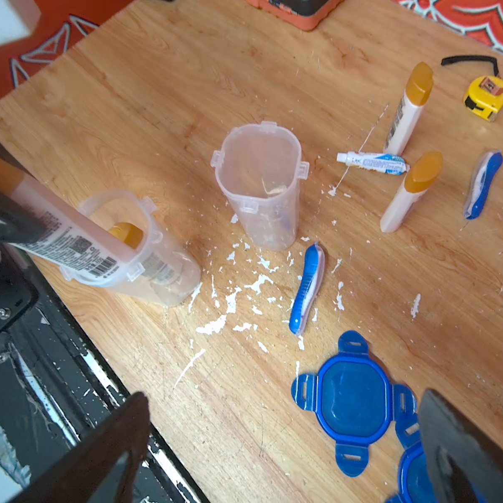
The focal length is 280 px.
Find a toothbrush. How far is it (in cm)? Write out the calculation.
Position in the image: (307, 287)
Endpoints: (297, 335), (319, 245)
Apparent size = √((319 − 297)² + (335 − 245)²) = 93 px
Physical size ≈ 10.5 cm
Distance from the camera = focal length × physical size / apparent size = 280 × 10.5 / 93 = 31.6 cm
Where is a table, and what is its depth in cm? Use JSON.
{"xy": [501, 392], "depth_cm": 30.3}
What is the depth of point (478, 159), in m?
0.398
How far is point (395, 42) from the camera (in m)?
0.481
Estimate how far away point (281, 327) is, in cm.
34.0
